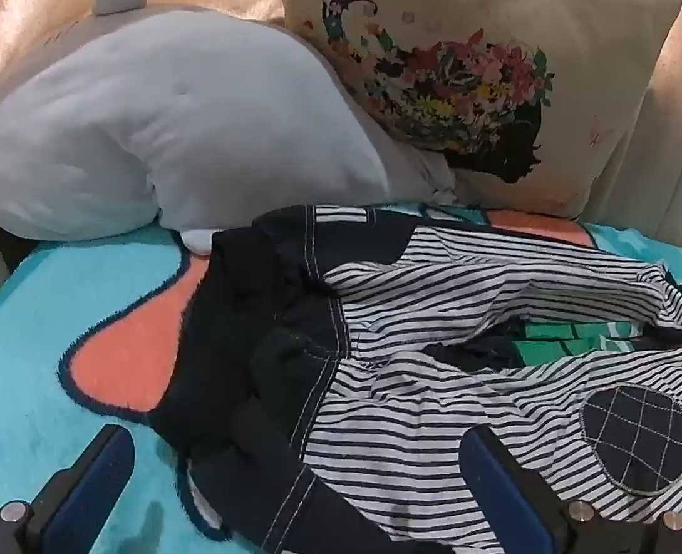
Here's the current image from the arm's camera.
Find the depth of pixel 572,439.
17.4 cm
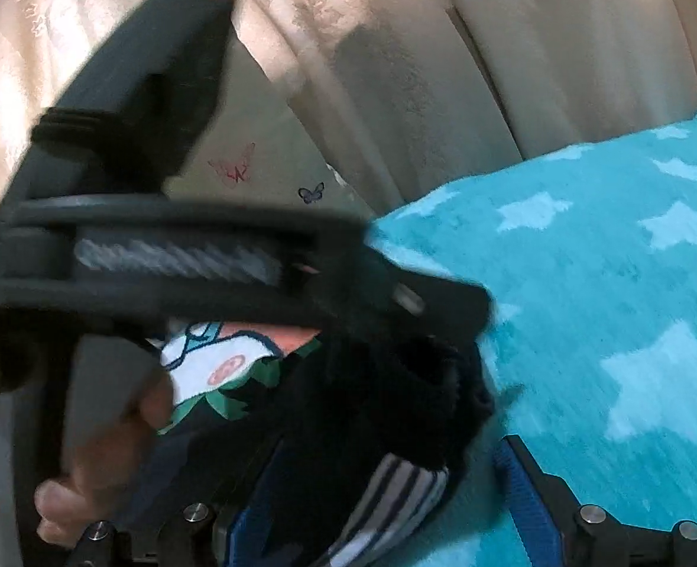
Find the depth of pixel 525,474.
7.7 cm
